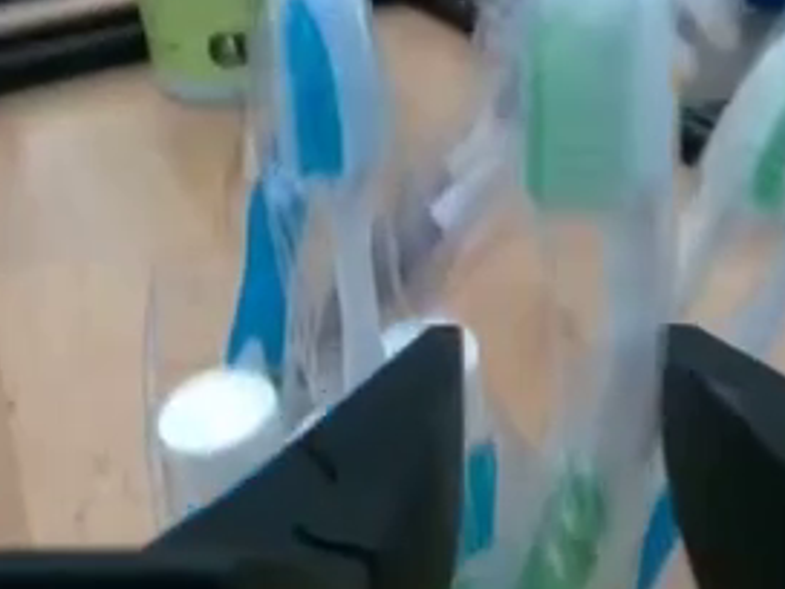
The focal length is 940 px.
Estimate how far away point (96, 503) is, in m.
0.28
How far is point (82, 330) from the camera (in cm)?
35.2
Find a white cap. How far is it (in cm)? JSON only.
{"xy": [217, 440], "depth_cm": 16.6}
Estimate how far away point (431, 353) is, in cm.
9.4
